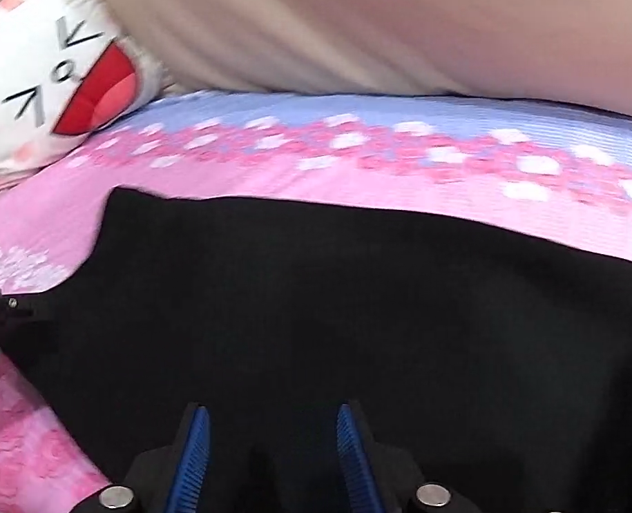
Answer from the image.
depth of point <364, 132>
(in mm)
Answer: 432mm
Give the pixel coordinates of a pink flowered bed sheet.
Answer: <7, 459>
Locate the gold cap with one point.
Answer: Not in view
